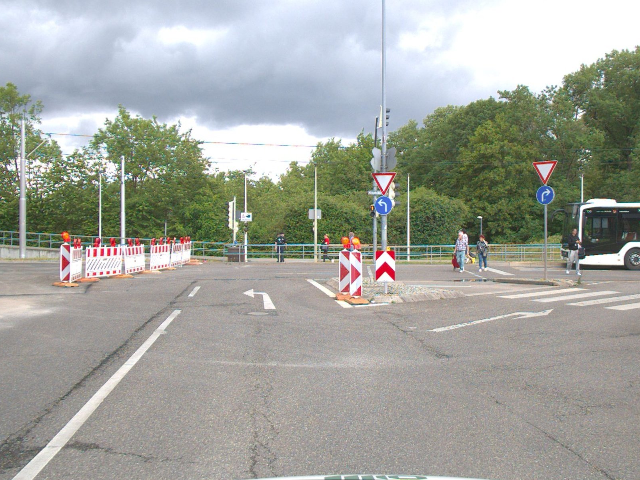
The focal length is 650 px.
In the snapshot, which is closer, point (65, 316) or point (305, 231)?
point (65, 316)

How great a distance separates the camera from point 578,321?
495 inches

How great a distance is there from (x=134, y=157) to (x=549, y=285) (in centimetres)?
3770

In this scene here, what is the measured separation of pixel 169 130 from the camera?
54418mm

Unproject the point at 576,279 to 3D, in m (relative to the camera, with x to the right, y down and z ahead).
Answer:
(9.30, 1.36, 23.11)

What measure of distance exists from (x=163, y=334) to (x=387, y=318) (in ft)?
14.8

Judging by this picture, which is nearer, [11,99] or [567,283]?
[567,283]

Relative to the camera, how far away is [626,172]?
71.7 m

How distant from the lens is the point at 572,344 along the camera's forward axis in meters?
9.81

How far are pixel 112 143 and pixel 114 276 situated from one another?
99.8 feet

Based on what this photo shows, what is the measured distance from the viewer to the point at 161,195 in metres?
49.1

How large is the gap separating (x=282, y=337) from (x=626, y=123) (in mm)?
72275

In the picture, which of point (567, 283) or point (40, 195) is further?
point (40, 195)

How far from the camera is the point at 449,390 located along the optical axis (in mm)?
6800

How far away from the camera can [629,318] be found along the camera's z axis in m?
13.0

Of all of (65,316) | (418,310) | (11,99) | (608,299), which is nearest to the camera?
(65,316)

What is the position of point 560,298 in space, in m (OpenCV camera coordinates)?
(6.33, 1.47, 16.83)

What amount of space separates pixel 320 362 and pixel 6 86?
51857mm

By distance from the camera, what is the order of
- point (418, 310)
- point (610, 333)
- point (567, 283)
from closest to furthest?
point (610, 333) < point (418, 310) < point (567, 283)

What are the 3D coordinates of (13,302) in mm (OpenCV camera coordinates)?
(-6923, 1352, 14867)

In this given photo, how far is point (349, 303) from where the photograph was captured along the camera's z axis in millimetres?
15916

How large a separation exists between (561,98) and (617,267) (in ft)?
148

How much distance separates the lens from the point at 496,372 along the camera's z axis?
25.5 ft
